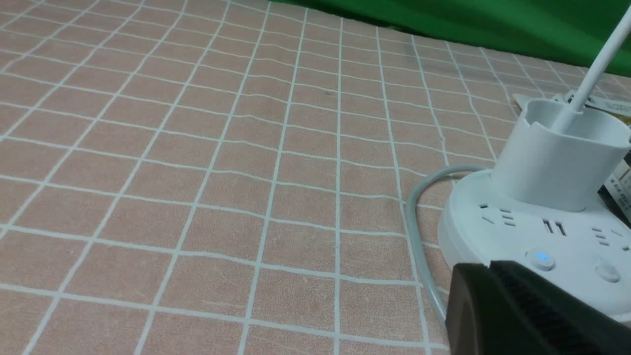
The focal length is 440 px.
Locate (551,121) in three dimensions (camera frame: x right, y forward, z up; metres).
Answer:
(0.165, 0.315, 0.043)

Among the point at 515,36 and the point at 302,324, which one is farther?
the point at 515,36

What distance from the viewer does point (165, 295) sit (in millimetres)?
257

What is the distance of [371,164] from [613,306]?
0.650 feet

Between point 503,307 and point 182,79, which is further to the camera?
point 182,79

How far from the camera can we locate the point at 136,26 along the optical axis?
0.542 meters

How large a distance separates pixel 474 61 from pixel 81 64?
1.582ft

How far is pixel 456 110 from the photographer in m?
0.486

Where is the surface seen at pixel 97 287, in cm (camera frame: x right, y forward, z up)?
(-12.5, 25.4, -6.0)

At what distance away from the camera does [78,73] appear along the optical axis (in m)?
0.437

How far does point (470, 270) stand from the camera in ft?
0.358

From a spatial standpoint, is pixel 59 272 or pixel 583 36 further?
pixel 583 36

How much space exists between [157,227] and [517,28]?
0.575 meters

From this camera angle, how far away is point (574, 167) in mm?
293

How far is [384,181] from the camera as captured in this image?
368 mm

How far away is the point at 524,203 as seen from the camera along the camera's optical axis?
12.45 inches

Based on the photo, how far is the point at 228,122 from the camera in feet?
1.330

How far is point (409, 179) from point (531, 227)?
0.351 feet

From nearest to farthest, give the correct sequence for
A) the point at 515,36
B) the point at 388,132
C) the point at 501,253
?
the point at 501,253 → the point at 388,132 → the point at 515,36

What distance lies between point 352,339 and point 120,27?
47.1cm

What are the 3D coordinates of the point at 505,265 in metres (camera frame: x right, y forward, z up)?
(0.047, 0.112, -0.021)

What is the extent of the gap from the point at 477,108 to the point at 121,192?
37.7 cm

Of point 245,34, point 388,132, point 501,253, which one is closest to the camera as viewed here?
point 501,253
